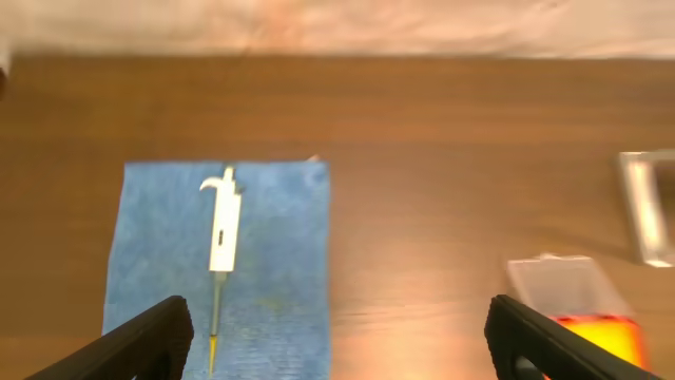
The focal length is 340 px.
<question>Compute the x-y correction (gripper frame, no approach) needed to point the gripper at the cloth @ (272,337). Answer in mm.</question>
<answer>Move the gripper 94 mm to the left and 302 mm down.</answer>
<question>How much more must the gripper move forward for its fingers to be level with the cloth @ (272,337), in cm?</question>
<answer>Around 24.2 cm forward.</answer>
